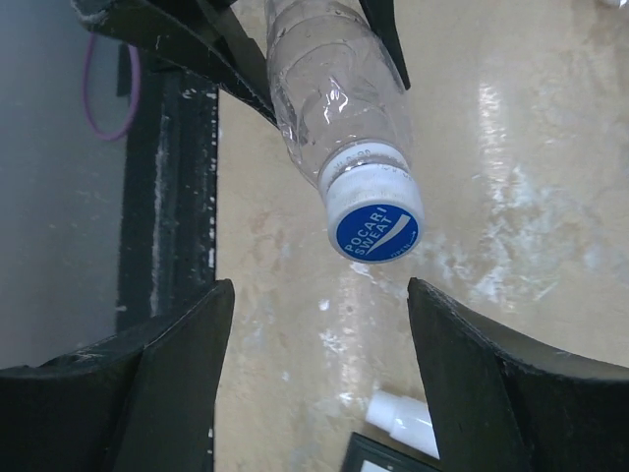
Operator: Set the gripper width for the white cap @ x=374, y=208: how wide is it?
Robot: 0.027 meters.
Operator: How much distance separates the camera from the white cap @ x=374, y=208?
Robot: 0.109 meters.
